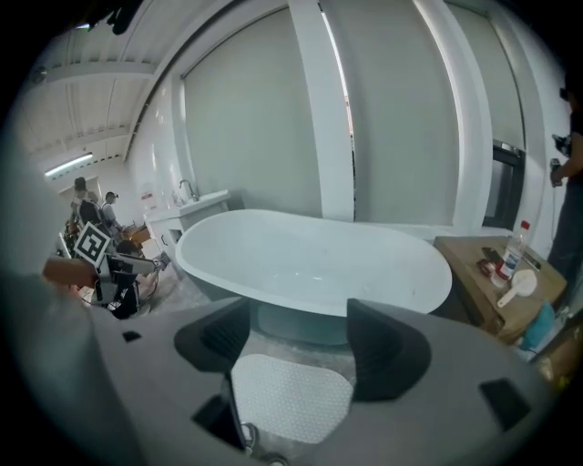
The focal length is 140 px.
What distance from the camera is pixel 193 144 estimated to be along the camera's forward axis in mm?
1233

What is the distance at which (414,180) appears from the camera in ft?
2.40

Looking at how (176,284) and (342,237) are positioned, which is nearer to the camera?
(342,237)

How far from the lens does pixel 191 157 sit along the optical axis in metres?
1.33

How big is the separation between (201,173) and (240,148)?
684mm

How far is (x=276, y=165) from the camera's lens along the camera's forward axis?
3.359 feet

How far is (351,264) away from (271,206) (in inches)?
32.00

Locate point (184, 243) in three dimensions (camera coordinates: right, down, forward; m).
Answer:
(-0.569, 0.059, 0.590)

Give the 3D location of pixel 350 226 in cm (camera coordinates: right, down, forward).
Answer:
(32.9, -3.5, 80.0)

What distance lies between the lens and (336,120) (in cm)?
65.4

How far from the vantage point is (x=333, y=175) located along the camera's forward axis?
0.79 m

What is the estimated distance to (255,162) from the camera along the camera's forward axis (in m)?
1.08

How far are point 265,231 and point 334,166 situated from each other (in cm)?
63.9

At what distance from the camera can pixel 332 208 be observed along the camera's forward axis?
88.0 centimetres

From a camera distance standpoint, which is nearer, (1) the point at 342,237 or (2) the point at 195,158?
(1) the point at 342,237

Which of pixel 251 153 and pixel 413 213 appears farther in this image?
pixel 251 153

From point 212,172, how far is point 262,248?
1058mm

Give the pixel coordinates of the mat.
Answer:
(289, 396)
